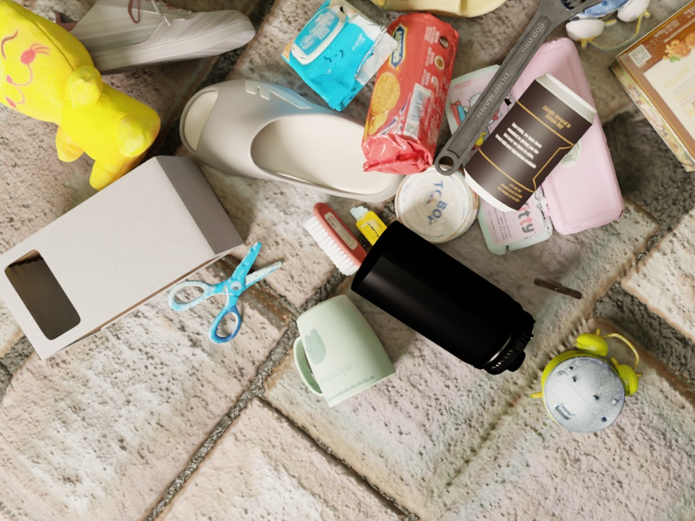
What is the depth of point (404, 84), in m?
0.66
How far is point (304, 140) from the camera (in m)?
0.69
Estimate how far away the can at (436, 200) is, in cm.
72.7
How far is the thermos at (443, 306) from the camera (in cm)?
70.7
